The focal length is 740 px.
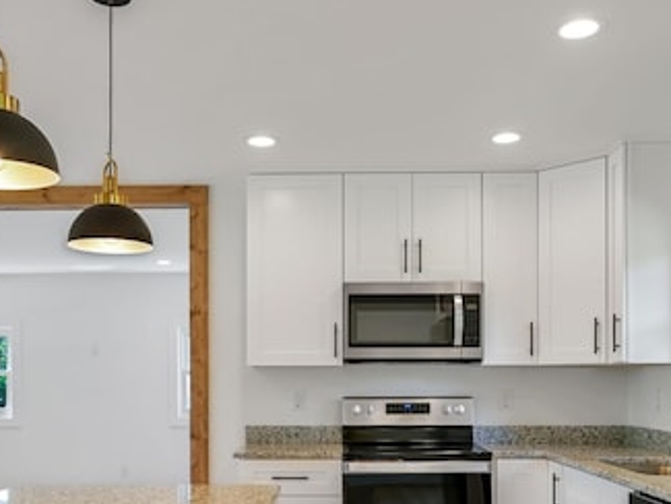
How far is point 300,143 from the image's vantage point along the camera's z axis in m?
3.67

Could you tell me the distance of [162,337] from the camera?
795cm

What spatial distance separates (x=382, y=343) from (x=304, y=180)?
995mm

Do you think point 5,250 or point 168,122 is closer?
point 168,122

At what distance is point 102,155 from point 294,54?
5.19 ft

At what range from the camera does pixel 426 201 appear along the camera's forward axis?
4.15 metres

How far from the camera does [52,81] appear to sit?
2.86 metres

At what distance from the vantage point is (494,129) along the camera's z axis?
3.47 m

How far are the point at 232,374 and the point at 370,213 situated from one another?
121 centimetres

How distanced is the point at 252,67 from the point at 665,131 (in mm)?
2002

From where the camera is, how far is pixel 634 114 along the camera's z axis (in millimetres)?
3309

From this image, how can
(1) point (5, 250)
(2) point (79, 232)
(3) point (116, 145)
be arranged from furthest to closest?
(1) point (5, 250)
(3) point (116, 145)
(2) point (79, 232)

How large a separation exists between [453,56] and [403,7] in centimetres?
42

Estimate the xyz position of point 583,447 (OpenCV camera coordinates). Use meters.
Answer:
(1.40, 1.11, 4.13)

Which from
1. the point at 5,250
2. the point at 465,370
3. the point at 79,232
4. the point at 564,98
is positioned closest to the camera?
the point at 79,232

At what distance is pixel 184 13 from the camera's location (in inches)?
92.1

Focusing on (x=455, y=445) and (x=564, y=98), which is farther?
(x=455, y=445)

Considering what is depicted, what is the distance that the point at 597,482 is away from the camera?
3069 mm

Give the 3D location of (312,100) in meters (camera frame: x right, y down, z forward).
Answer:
(-0.10, -0.61, 3.09)

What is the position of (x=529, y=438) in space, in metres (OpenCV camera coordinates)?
(1.12, 1.09, 4.24)

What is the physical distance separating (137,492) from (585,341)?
2449 millimetres

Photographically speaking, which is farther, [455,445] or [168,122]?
[455,445]

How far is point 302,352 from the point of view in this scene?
404 cm
